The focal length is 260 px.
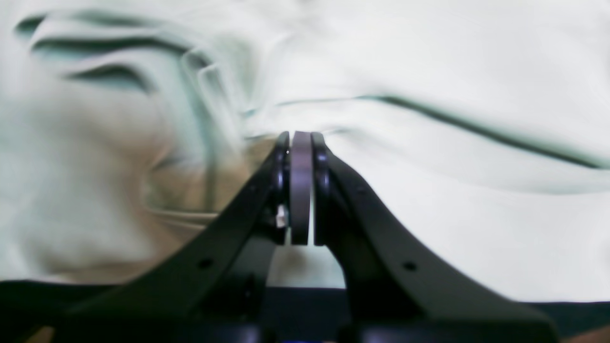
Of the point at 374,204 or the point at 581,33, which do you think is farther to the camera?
the point at 581,33

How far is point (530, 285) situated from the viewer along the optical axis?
153 mm

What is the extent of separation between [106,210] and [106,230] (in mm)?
12

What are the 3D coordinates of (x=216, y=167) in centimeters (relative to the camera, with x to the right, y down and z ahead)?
(-4.9, -0.2, 14.5)

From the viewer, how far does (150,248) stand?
15.0 centimetres

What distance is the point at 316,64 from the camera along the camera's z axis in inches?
5.38

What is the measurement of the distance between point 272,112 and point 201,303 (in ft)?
0.35

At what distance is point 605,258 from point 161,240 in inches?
10.17

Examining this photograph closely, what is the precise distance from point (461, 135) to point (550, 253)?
8.9 centimetres

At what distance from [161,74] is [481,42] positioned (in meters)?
0.17

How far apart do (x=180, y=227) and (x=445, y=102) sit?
0.16 meters

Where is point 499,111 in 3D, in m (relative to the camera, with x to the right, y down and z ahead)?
(0.101, -0.032, 0.136)

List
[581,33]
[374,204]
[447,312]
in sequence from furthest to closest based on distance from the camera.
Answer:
[581,33], [374,204], [447,312]

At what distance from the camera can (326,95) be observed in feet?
0.45

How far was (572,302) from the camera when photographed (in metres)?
0.15

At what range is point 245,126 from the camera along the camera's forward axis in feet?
0.46

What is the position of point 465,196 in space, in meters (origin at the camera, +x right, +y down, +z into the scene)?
(0.090, 0.014, 0.148)

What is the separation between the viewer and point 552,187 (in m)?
0.14

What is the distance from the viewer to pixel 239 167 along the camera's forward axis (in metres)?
0.14

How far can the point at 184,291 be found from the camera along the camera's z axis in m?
0.05

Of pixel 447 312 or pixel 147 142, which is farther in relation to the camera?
pixel 147 142

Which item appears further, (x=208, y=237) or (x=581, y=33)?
(x=581, y=33)

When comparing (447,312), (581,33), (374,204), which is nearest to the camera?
(447,312)
